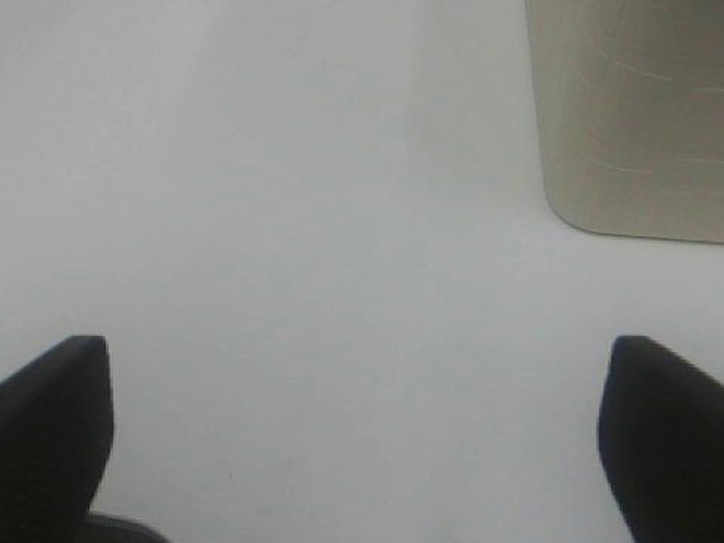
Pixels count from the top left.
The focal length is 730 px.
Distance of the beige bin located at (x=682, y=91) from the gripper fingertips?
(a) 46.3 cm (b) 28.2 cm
b
